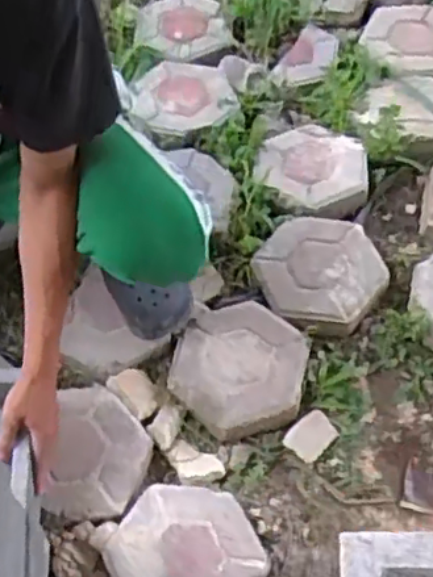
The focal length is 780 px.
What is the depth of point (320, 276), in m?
1.224
